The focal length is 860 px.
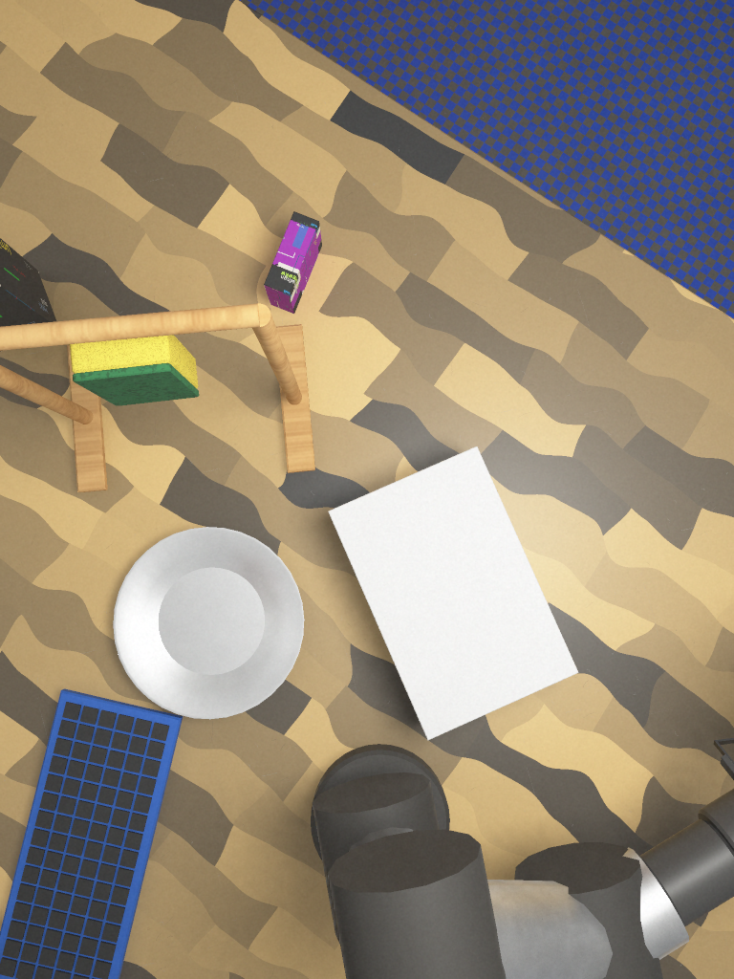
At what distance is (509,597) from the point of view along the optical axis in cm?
84.3

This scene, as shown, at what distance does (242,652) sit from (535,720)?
0.322m

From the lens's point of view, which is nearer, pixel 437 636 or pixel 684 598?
pixel 437 636

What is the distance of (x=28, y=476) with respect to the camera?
93.2cm

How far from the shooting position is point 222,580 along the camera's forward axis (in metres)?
0.923

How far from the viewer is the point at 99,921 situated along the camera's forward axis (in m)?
0.888

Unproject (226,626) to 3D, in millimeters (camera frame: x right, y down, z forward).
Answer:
(-150, 147, 920)

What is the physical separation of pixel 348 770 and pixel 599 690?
282 mm

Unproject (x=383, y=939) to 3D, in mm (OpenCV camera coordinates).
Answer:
(11, 289, 553)

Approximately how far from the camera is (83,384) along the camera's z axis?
61.7 centimetres

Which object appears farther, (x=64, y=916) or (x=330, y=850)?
(x=64, y=916)

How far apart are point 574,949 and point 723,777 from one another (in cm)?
34.6

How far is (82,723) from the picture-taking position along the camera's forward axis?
90.2cm

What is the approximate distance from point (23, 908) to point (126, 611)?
320 mm

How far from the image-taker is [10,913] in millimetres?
888

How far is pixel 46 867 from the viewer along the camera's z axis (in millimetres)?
892

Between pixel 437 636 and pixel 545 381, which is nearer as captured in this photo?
pixel 437 636
